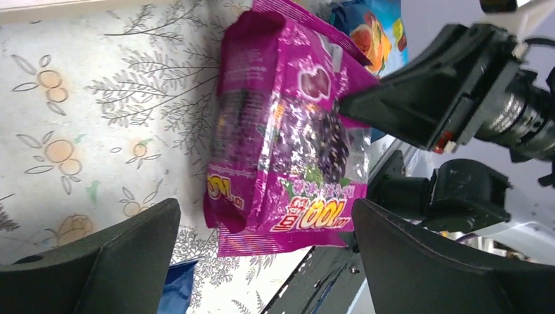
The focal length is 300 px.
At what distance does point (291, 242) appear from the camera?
0.723 feet

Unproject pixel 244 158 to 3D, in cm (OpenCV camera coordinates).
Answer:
(-2.0, 0.1, 18.5)

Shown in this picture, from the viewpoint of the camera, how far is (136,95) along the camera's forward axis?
185 mm

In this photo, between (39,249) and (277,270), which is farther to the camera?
(277,270)

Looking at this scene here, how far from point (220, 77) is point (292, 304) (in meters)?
0.230

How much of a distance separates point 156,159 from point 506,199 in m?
0.405

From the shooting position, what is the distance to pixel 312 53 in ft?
0.675

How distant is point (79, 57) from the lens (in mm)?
161

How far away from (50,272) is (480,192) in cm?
41.5

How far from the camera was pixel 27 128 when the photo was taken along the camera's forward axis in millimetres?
143

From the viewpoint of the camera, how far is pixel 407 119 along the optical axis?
25.8 cm

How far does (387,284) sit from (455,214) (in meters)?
0.316

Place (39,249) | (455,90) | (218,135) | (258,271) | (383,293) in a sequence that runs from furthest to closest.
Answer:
(258,271) > (455,90) > (218,135) > (39,249) > (383,293)

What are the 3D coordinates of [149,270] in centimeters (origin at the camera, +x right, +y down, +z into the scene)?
(-4.7, 4.1, 10.7)

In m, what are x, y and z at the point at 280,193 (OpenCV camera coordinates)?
(0.002, 0.023, 0.189)

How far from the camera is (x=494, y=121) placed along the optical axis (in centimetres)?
24.6

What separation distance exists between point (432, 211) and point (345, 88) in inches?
9.19

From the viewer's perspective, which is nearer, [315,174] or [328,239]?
[315,174]

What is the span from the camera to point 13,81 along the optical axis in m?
0.140

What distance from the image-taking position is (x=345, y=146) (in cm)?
24.4

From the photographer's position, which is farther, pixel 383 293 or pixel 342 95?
pixel 342 95

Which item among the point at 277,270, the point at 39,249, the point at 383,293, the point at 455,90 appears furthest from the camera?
the point at 277,270

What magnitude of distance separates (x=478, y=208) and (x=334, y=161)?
0.236 m
